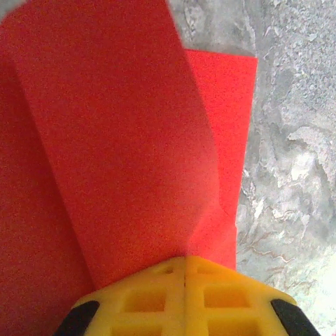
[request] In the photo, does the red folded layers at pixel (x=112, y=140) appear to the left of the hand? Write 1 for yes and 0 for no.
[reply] 1
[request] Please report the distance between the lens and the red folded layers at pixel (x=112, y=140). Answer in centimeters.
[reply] 6.3
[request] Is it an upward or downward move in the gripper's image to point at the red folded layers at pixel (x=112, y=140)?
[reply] up
